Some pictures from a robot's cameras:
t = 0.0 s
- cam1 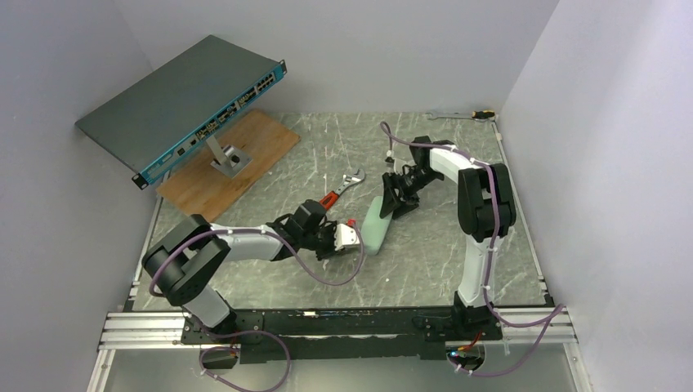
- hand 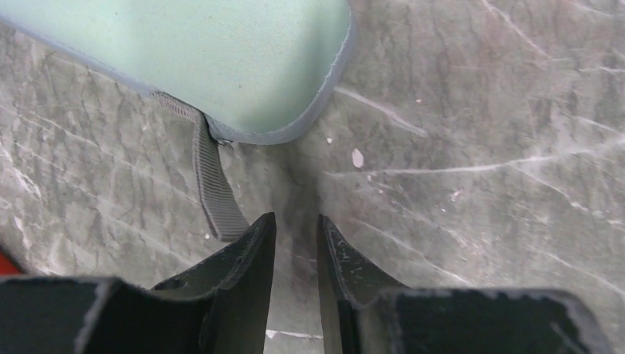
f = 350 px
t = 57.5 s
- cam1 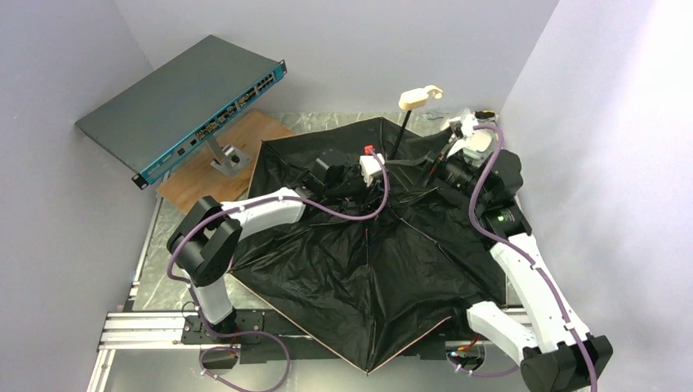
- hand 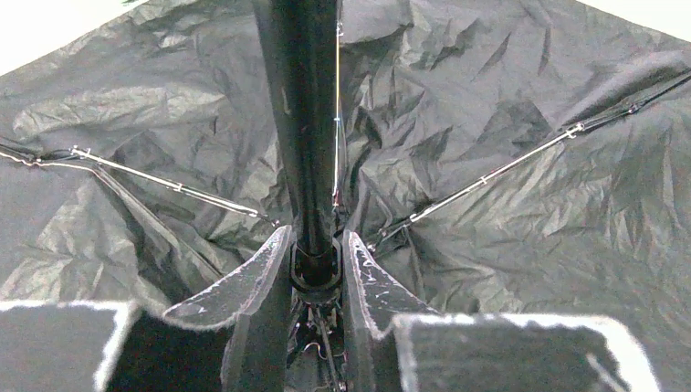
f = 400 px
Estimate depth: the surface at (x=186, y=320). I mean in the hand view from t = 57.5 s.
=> 6.6 centimetres
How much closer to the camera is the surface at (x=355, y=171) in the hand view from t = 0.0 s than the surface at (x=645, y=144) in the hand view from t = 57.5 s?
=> 16.0 centimetres
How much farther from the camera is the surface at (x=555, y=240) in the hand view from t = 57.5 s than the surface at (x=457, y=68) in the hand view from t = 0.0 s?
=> 14.4 centimetres
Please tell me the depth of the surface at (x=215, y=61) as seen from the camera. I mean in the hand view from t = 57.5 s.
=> 37.5 centimetres
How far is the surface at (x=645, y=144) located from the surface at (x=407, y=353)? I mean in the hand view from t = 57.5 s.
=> 37.7 centimetres
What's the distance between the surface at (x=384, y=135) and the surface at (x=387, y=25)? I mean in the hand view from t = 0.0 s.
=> 5.2 centimetres
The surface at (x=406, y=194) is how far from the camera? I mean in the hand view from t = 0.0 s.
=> 15.7 centimetres
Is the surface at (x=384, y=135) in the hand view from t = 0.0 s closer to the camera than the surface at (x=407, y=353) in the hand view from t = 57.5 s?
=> no
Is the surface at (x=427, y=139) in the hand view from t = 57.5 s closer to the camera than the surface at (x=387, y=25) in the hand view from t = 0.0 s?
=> no
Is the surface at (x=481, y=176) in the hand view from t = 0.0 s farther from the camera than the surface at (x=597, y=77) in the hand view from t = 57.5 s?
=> no
